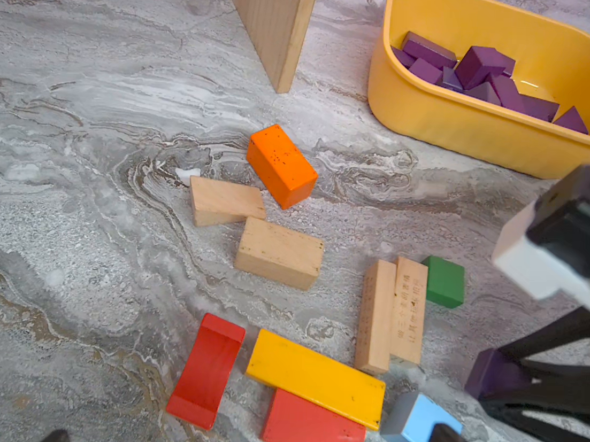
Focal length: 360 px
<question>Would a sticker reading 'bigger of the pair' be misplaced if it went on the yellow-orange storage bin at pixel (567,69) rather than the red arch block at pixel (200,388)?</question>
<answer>no</answer>
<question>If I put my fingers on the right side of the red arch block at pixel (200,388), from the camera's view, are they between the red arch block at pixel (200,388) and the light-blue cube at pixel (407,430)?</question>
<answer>yes</answer>
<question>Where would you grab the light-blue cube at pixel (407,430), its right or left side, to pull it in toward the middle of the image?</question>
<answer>left</answer>
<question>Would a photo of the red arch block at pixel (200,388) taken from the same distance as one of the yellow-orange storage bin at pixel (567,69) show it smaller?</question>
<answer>yes</answer>
